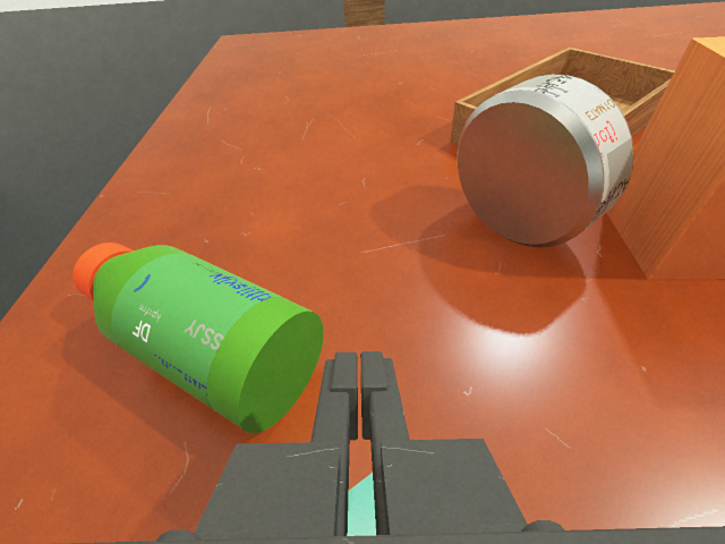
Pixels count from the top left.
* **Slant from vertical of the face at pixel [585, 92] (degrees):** 75
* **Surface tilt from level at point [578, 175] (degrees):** 90
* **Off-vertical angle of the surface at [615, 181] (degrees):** 15
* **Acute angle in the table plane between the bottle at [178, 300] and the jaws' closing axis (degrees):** 32
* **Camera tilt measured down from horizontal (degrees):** 47
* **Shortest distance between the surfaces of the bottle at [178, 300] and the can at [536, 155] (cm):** 12.4
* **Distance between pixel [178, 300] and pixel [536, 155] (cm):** 17.2
